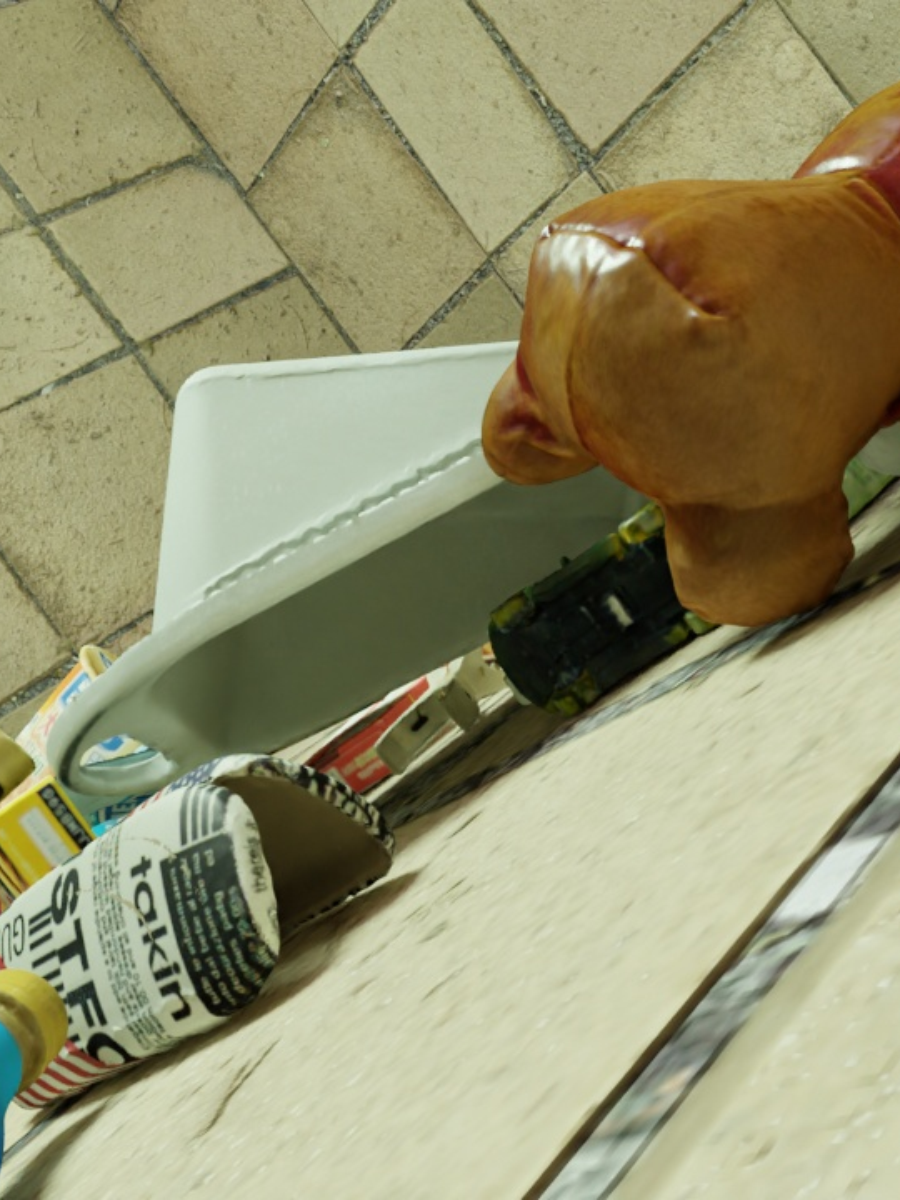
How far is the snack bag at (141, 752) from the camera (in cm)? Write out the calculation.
Opposite edges: (46, 779), (373, 788)
Physical span ≈ 15.2 cm
Apparent span = sqrt((373 - 46)^2 + (788 - 779)^2) = 327 px
Focal length ≈ 1530 px
Depth = focal length * physical span / apparent span = 1530 * 15.2 / 327 = 71.1 cm
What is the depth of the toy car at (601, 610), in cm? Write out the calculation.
Opposite edges: (503, 675), (670, 570)
Physical span ≈ 6.2 cm
Apparent span = sqrt((670 - 503)^2 + (675 - 570)^2) = 197 px
Depth = focal length * physical span / apparent span = 1530 * 6.2 / 197 = 48.2 cm
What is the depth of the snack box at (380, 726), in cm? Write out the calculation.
Opposite edges: (306, 766), (442, 671)
Physical span ≈ 8.5 cm
Apparent span = sqrt((442 - 306)^2 + (766 - 671)^2) = 166 px
Depth = focal length * physical span / apparent span = 1530 * 8.5 / 166 = 78.3 cm
